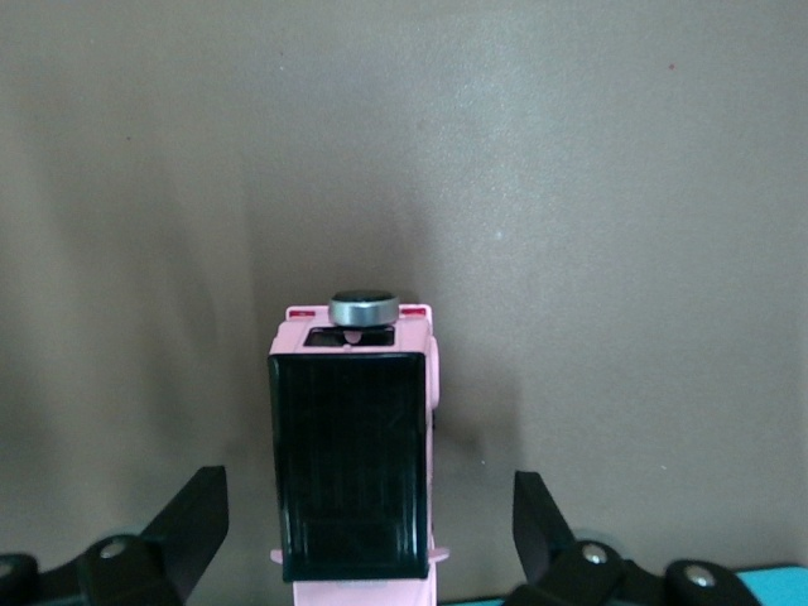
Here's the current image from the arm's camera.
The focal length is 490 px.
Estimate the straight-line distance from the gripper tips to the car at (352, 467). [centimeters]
3.4 centimetres.
